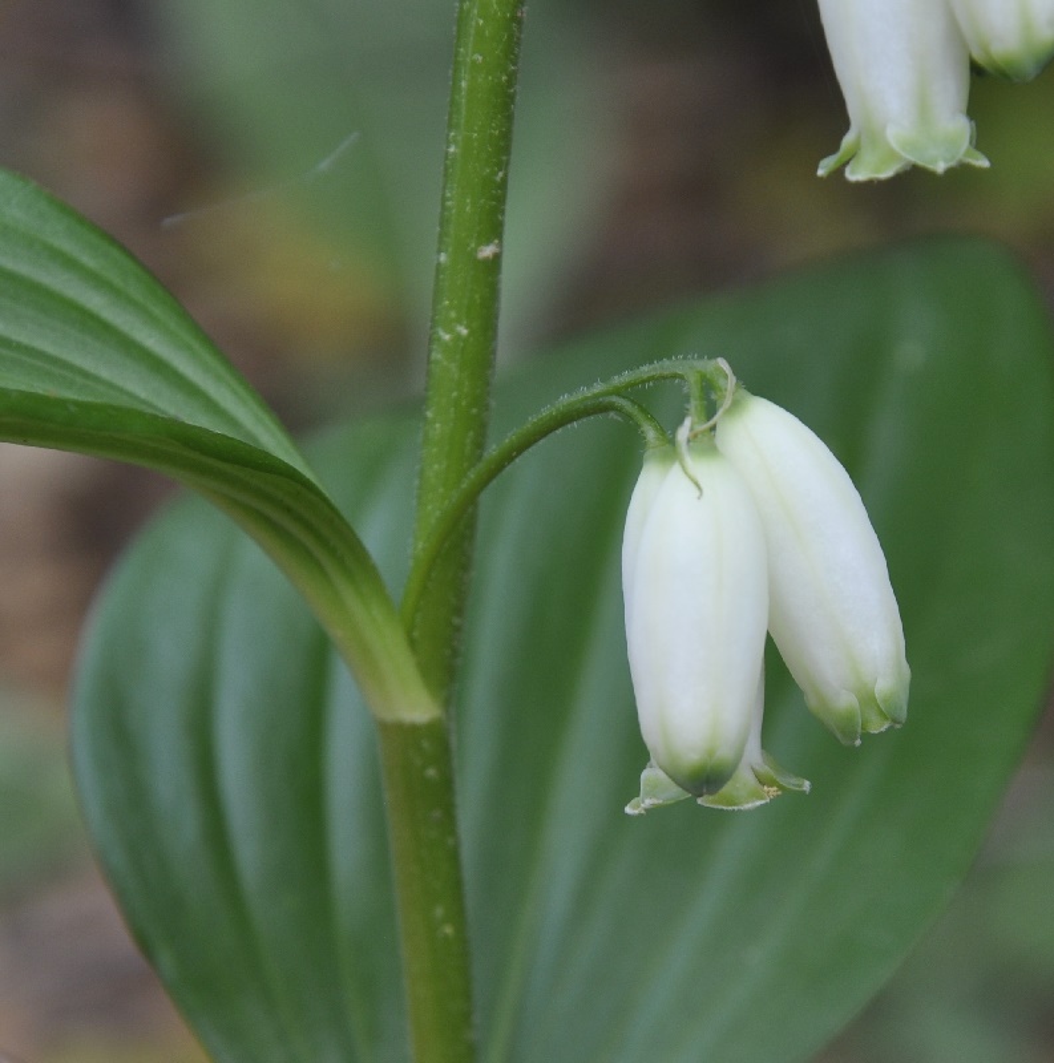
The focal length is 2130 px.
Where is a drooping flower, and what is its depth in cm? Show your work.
Position in the image: (697, 631)
Edges: (683, 427), (710, 804)
Span in pixels = √((710 - 683)² + (804 - 427)²) = 378 px
Physical span ≈ 1.9 cm
Depth = focal length · physical span / span in pixels = 2130 · 1.9 / 378 = 10.7 cm
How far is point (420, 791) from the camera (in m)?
0.128
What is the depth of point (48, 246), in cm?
11.8
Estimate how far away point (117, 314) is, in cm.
11.9
